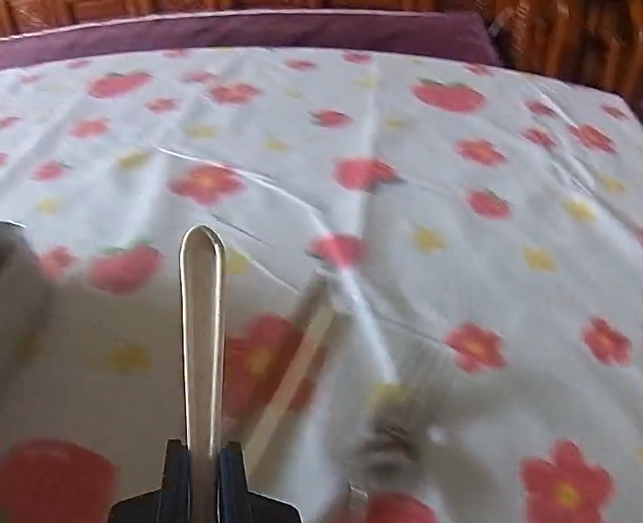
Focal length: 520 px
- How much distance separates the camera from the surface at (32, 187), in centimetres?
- Approx. 41.7 cm.
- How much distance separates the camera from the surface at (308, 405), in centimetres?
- Approx. 26.1 cm.
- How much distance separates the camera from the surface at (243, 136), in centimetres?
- Approx. 46.2 cm.
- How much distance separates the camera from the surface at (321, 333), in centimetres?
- Approx. 29.7 cm.
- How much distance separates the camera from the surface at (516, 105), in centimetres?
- Approx. 52.8 cm.
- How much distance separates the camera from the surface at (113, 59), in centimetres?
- Approx. 65.0 cm.
